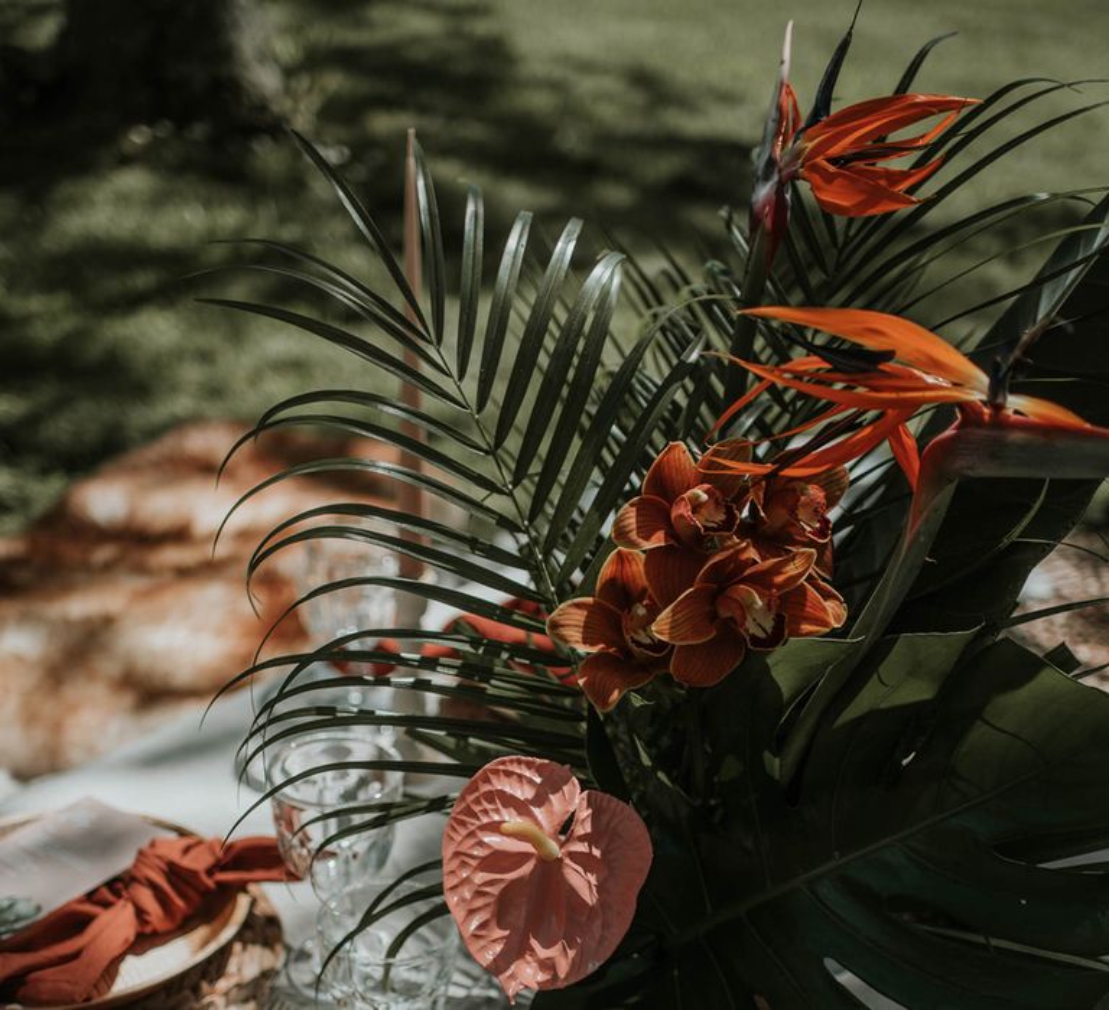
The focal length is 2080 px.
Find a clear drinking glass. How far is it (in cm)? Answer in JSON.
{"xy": [332, 821], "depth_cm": 126.0}
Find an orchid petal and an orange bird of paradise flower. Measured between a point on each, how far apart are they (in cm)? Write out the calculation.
Orchid petal: at (709, 658), depth ≈ 94.0 cm
Orange bird of paradise flower: at (894, 387), depth ≈ 86.0 cm
Offset across the image ≈ 13.7 cm
Depth offset = 94.0 - 86.0 = 8.0 cm
Total distance = √(offset across the image² + depth offset²) = √(13.7² + 8.0²) = 15.9 cm
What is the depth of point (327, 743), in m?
1.290
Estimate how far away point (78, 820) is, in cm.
137.1
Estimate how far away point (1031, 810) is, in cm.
94.5
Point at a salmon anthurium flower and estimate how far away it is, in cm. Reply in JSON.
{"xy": [542, 872], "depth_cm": 92.6}
